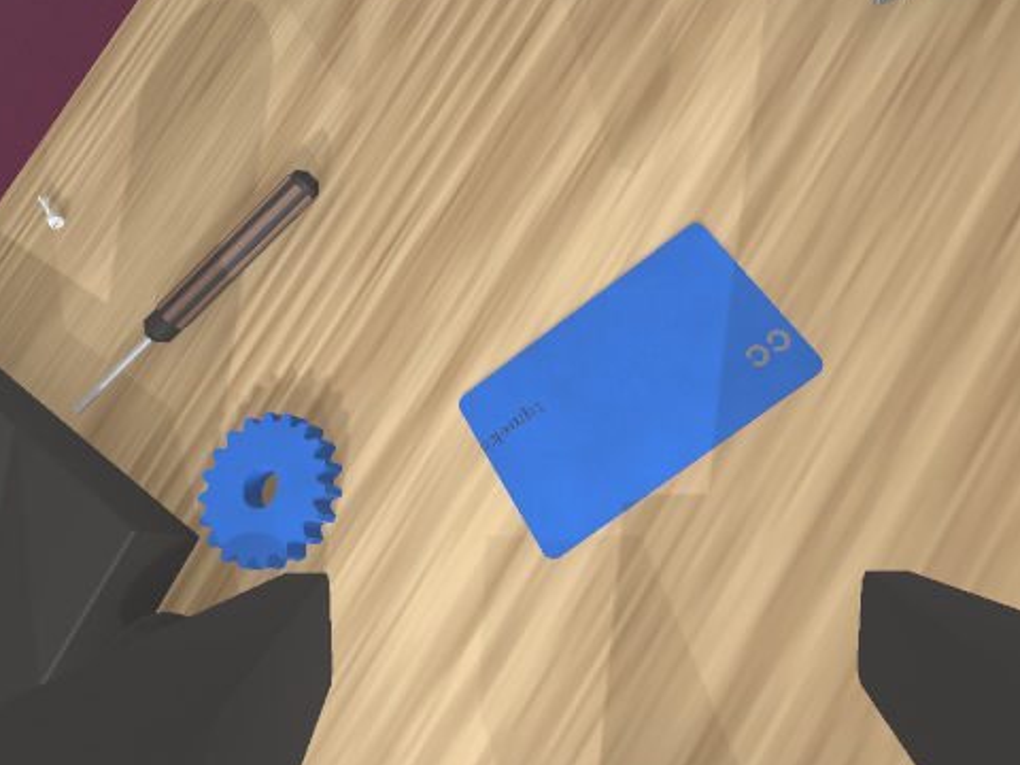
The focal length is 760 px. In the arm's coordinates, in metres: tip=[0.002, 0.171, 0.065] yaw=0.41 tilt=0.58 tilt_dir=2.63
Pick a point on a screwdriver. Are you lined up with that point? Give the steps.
Screwdriver: pixel (219, 268)
Spot straight below the gripper: (700, 614)
Offset right in the image ≈ -0.151 m
Offset up in the image ≈ 0.111 m
Image right, in the arm's axes = (cos(yaw), sin(yaw)) = (cos(0.41), sin(0.41)) = (0.917, 0.399)
Image up, in the arm's axes = (-sin(yaw), cos(yaw)) = (-0.399, 0.917)
Move = offset right · image right + offset up · image up = -0.151 · (0.917, 0.399) + 0.111 · (-0.399, 0.917) = (-0.183, 0.042) m
Goal = tip + move = (0.002, 0.171) + (-0.183, 0.042) = (-0.181, 0.213) m
Distance to move = √((-0.183)² + 0.042²) = 0.188 m
Lined up (within 0.02 m)? 0.188 ≥ 0.02, so no
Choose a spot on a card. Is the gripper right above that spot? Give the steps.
Card: pixel (634, 387)
Spot straight below the gripper: (700, 614)
Offset right in the image ≈ -0.012 m
Offset up in the image ≈ 0.057 m
Image right, in the arm's axes = (cos(yaw), sin(yaw)) = (cos(0.41), sin(0.41)) = (0.917, 0.399)
Image up, in the arm's axes = (-sin(yaw), cos(yaw)) = (-0.399, 0.917)
Move = offset right · image right + offset up · image up = -0.012 · (0.917, 0.399) + 0.057 · (-0.399, 0.917) = (-0.034, 0.047) m
Goal = tip + move = (0.002, 0.171) + (-0.034, 0.047) = (-0.032, 0.218) m
Distance to move = √((-0.034)² + 0.047²) = 0.058 m
Lined up (within 0.02 m)? 0.058 ≥ 0.02, so no
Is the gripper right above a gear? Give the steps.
Gear: pixel (245, 481)
Spot straight below the gripper: (700, 614)
Offset right in the image ≈ -0.132 m
Offset up in the image ≈ 0.038 m
Image right, in the arm's axes = (cos(yaw), sin(yaw)) = (cos(0.41), sin(0.41)) = (0.917, 0.399)
Image up, in the arm's axes = (-sin(yaw), cos(yaw)) = (-0.399, 0.917)
Move = offset right · image right + offset up · image up = -0.132 · (0.917, 0.399) + 0.038 · (-0.399, 0.917) = (-0.136, -0.018) m
Goal = tip + move = (0.002, 0.171) + (-0.136, -0.018) = (-0.134, 0.153) m
Distance to move = √((-0.136)² + (-0.018)²) = 0.137 m
Lined up (within 0.02 m)? 0.137 ≥ 0.02, so no
